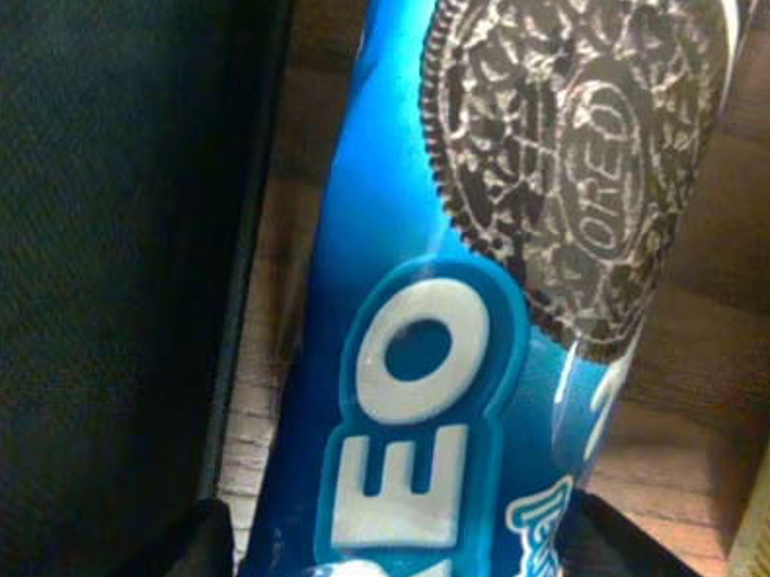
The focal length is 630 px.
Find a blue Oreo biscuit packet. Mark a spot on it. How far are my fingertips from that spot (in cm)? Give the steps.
Where the fingertips would meet: at (386, 547), depth ≈ 9.5 cm
Blue Oreo biscuit packet: at (542, 73), depth ≈ 6.7 cm
Forward = object depth − fingertip depth = 6.7 − 9.5 = -2.8 cm
Right of the fingertips ≈ 1.7 cm
Down from the fingertips ≈ -6.1 cm
Straight-line distance = √(forward² + right² + down²) = √((-2.8)² + 1.7² + (-6.1)²) = 6.9 cm
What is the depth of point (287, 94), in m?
0.103
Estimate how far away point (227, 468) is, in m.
0.117
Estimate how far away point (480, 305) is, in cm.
7.2
